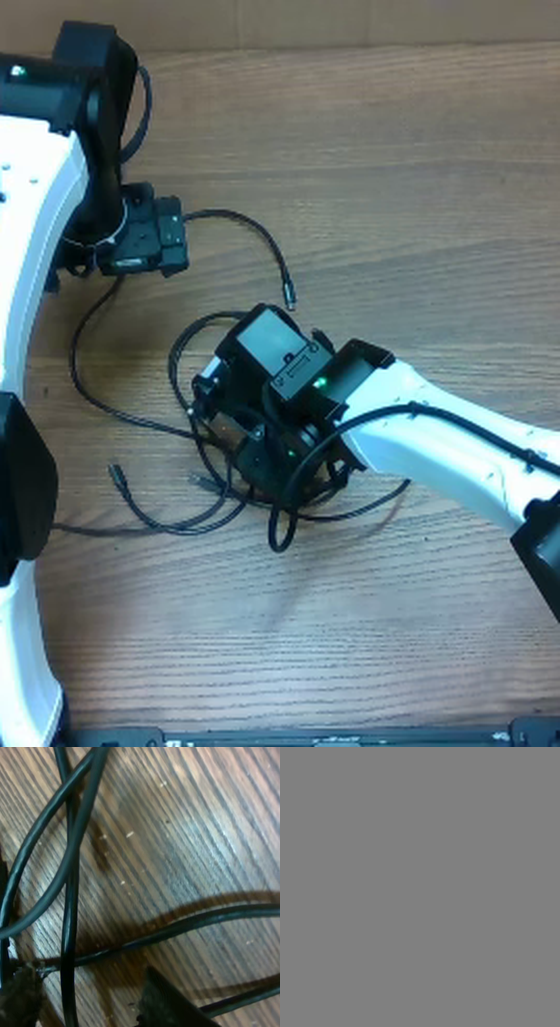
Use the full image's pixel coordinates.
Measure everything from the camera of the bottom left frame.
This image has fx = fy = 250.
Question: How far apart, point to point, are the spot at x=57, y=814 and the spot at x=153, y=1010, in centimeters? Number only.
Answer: 8.1

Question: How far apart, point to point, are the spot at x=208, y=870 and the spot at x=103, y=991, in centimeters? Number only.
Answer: 6.9

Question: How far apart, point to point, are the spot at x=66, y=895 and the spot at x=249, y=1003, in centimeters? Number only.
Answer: 8.7

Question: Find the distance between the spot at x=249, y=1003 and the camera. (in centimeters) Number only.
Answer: 11.3

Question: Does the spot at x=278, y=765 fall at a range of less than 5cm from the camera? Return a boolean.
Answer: false

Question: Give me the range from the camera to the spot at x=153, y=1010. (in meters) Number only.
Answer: 0.080

